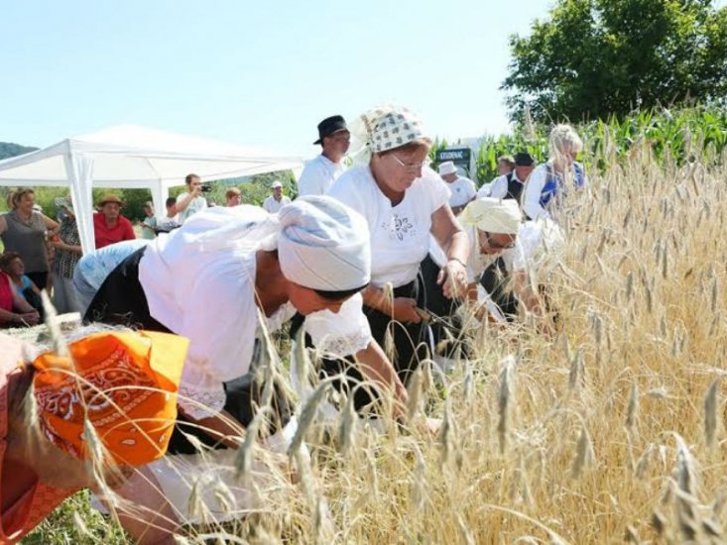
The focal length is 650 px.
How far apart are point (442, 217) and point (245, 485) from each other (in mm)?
2105

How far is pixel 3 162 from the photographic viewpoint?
27.5 ft

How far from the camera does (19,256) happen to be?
6911 millimetres

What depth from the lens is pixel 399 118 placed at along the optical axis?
94.7 inches

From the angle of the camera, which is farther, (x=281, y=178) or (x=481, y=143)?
(x=281, y=178)

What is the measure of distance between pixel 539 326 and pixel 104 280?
1.38 meters

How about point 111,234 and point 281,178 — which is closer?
point 111,234

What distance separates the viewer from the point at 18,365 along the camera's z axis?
1.14 metres

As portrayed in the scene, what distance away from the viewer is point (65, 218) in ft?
26.0

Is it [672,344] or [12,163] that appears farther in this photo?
[12,163]

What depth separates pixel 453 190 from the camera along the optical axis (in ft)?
24.2

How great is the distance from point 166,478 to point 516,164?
503cm

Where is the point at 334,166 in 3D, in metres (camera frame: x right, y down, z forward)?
(-0.18, -0.68, 4.16)

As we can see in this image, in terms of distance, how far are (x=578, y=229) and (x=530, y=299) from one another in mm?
488

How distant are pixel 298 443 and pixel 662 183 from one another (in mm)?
3001

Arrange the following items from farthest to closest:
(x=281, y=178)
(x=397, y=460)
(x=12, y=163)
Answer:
(x=281, y=178)
(x=12, y=163)
(x=397, y=460)

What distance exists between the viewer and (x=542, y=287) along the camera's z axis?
272 cm

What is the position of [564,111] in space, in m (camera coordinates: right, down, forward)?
(7.76, -6.21, 24.98)

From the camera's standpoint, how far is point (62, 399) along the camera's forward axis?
1.02 meters

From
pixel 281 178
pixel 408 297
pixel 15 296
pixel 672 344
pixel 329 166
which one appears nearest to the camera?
pixel 672 344

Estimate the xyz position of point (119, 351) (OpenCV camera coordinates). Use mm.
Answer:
(-387, 125, 1024)

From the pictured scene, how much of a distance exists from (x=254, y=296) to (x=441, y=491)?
0.67 metres

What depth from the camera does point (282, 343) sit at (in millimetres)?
3776
